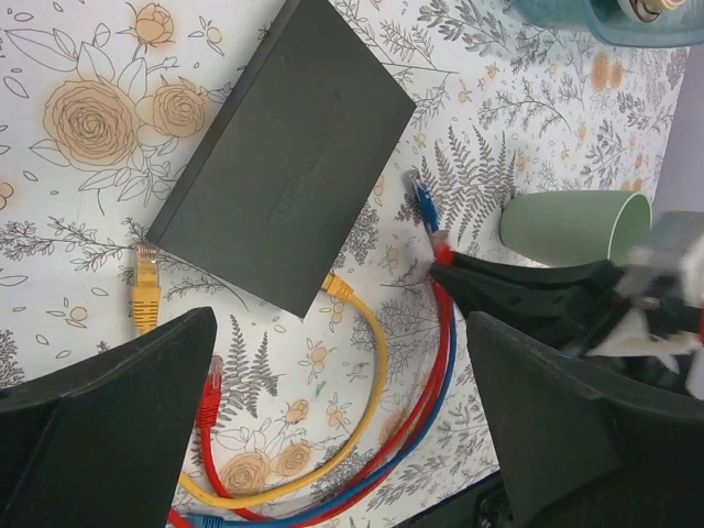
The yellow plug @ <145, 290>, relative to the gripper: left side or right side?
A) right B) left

B)

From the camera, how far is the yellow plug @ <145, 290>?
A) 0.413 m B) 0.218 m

B)

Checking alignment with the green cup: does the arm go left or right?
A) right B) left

A)

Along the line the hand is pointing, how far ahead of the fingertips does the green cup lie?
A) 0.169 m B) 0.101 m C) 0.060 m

A)

